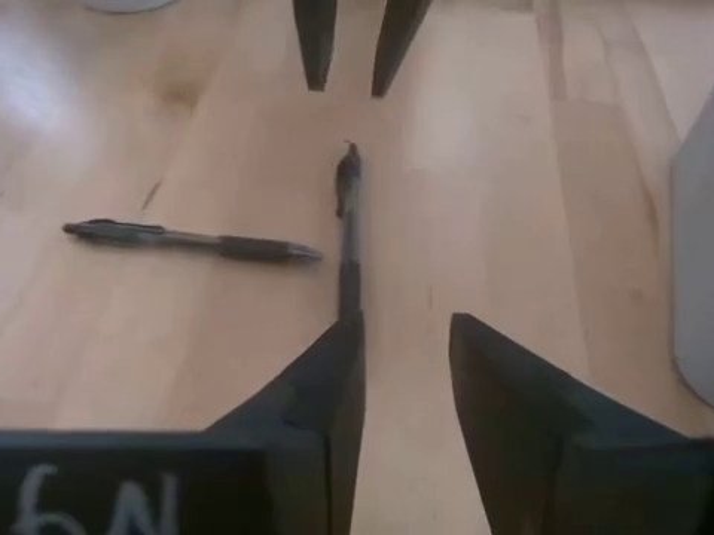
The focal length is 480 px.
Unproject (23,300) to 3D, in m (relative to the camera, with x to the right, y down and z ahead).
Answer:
(-0.168, 0.017, 0.240)

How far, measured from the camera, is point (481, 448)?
0.084 metres

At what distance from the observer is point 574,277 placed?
0.253 meters

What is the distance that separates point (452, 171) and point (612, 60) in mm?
175

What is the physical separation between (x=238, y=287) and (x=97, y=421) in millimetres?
86

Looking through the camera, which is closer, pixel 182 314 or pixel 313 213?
pixel 182 314

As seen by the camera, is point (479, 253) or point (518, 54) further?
point (518, 54)

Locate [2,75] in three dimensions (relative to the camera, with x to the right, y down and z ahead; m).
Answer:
(-0.252, -0.137, 0.339)

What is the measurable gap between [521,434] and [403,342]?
0.164 m

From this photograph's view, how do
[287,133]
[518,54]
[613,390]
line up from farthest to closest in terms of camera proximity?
[518,54] → [287,133] → [613,390]

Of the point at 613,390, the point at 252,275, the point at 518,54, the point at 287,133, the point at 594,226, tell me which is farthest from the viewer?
the point at 518,54

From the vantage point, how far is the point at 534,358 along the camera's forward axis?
83 mm

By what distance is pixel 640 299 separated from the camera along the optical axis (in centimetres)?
24.6

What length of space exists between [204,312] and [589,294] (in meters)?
0.195

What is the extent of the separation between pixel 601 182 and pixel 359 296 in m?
0.167

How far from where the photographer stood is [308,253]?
0.253 m

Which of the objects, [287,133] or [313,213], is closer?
[313,213]

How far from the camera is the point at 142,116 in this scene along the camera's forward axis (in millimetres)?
316

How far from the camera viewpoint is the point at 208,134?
30.7cm

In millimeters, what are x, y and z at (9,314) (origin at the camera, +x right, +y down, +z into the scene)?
(-172, 23, 236)

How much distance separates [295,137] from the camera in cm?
30.7

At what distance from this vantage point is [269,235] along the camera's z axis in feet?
0.867

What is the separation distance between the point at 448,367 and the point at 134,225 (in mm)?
181
